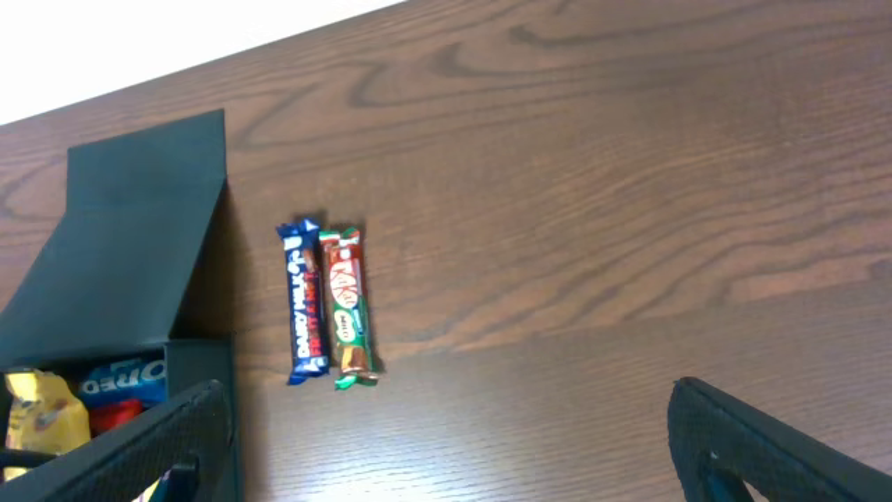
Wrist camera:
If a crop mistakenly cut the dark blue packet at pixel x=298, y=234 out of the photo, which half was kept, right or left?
right
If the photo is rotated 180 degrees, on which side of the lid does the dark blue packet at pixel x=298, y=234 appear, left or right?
left
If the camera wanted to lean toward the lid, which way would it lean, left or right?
left
